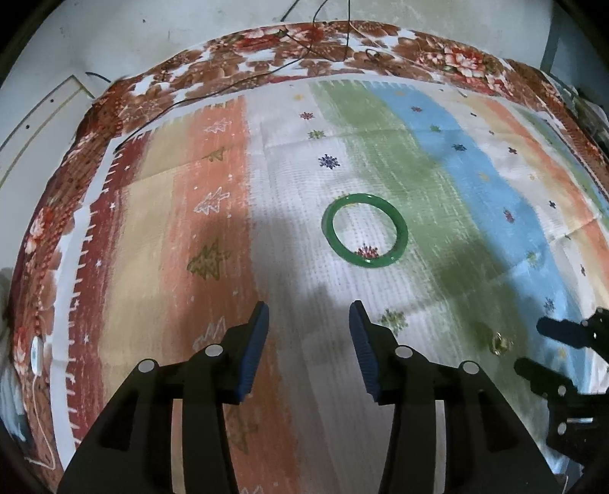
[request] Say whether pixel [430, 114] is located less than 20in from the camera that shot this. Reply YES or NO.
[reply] YES
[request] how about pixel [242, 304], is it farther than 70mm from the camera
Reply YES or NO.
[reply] YES
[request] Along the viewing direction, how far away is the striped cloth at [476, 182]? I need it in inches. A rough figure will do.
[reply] ~9in
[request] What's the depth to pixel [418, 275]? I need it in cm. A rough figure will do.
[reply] ~18cm
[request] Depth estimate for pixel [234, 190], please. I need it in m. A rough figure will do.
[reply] ~0.23m
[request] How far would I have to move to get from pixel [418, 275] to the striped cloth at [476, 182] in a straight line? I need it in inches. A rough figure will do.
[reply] ~6in
